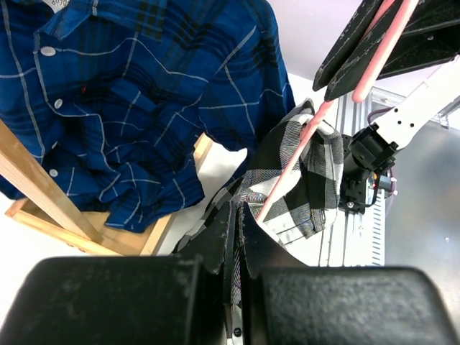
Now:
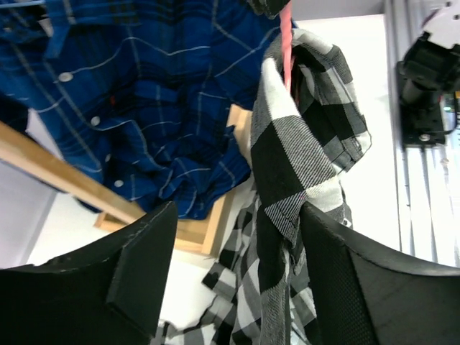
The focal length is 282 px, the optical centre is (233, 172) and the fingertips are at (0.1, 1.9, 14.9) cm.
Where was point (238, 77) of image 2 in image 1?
[219, 118]
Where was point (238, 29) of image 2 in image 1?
[242, 81]
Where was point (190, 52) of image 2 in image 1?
[187, 78]
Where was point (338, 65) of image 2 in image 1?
[334, 146]
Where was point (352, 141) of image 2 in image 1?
[320, 213]
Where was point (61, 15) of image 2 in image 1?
[87, 3]
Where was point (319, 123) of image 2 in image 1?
[299, 185]
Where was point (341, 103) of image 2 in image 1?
[324, 176]
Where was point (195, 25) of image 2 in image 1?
[205, 58]
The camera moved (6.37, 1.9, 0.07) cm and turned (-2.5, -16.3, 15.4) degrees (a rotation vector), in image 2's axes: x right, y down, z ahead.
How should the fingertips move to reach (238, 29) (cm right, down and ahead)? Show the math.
Match in image 1: (242, 81)
Lens distortion: small
With the camera's turn undone = (242, 81) rotated by (2.5, 16.3, -15.4) degrees = (297, 53)
Disparity in x = 297 − 238 = 59 px
Pixels from centre = 297 − 233 = 64 px
Depth = (focal length × move right − pixels from centre × move ahead) / disparity = (282 × 6.37 − 64 × 0.07) / 59 = (1796.34 − 4.48) / 59 = 1791.86 / 59 = 30.4 cm
Right of the camera = (x − centre x) × depth / focal length = (238 − 233) × 30.4 / 282 = 0.5 cm
Down from the camera = (y − centre y) × depth / focal length = (29 − 172) × 30.4 / 282 = -15.4 cm
From the fingertips = (right, down, depth) − fingertips = (0.5, -15.4, 30.4) − (0.1, 1.9, 14.9) = (0.4, -17.3, 15.5) cm
Between the fingers? no
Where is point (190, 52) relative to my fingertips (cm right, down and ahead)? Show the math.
Match in image 1: (187, 78)
Lens distortion: small
With the camera's turn undone = (187, 78) rotated by (2.5, 16.3, -15.4) degrees = (242, 71)
Disparity in x = 242 − 190 = 52 px
Pixels from centre = 242 − 233 = 9 px
Depth = (focal length × move right − pixels from centre × move ahead) / disparity = (282 × 6.37 − 9 × 0.07) / 52 = (1796.34 − 0.63) / 52 = 1795.71 / 52 = 34.5 cm
Right of the camera ≈ -5.4 cm
Down from the camera ≈ -14.9 cm
From the fingertips = (right, down, depth) − fingertips = (-5.4, -14.9, 34.5) − (0.1, 1.9, 14.9) = (-5.5, -16.8, 19.6) cm
Between the fingers? no
